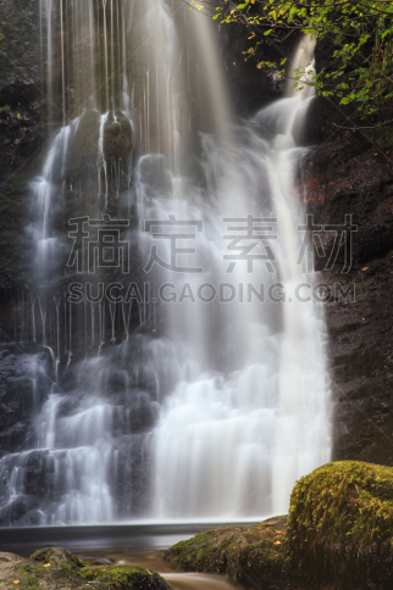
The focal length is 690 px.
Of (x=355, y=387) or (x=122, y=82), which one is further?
(x=122, y=82)

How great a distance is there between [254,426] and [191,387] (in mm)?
1509

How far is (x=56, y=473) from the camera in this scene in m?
10.2

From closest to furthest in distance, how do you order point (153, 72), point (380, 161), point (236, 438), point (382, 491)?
1. point (382, 491)
2. point (236, 438)
3. point (380, 161)
4. point (153, 72)

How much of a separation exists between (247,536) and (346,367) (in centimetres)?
537

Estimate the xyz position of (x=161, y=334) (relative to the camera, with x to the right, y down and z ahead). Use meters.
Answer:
(-0.60, 0.68, 11.94)

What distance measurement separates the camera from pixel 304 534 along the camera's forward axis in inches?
180

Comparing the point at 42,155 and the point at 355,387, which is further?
the point at 42,155

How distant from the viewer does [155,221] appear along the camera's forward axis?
12.9 metres

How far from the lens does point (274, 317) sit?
11742mm

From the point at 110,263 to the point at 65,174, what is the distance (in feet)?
6.87

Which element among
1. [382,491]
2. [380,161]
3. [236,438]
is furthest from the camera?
[380,161]

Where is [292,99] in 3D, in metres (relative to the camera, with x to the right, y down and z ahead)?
(2.03, -4.15, 14.36)

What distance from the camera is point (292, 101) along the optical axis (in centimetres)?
1430

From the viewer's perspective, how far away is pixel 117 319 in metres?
12.4

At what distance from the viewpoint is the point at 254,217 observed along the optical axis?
42.4 ft

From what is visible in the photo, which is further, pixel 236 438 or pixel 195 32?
pixel 195 32

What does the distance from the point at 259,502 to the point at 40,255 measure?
6127 millimetres

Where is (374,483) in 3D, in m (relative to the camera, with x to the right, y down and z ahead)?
(1.12, 1.18, 4.36)

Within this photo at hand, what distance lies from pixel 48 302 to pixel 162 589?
27.6 ft

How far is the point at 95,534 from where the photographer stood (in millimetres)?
8481

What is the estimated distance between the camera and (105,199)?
1304 centimetres

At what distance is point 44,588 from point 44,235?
9.14m
